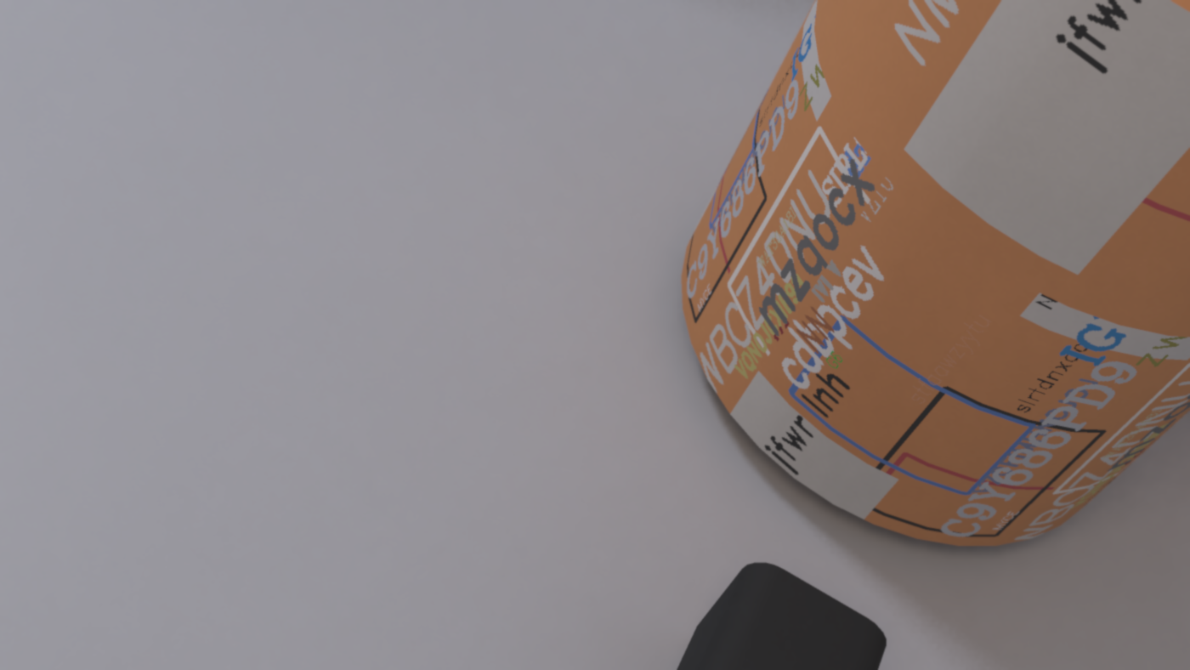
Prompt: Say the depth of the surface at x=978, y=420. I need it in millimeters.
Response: 204 millimetres.

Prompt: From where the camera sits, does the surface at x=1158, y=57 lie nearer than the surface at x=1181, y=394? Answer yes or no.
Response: Yes.

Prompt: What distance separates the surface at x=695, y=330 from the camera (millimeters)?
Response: 238 millimetres.

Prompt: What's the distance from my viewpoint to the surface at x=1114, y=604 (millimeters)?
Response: 240 millimetres.

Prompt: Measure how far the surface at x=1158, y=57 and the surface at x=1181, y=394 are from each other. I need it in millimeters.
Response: 65 millimetres.

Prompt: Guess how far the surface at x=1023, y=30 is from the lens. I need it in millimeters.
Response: 165 millimetres.

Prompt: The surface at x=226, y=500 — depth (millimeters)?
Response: 202 millimetres.

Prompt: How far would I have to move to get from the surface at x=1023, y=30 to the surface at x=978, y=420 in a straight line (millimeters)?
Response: 63 millimetres.

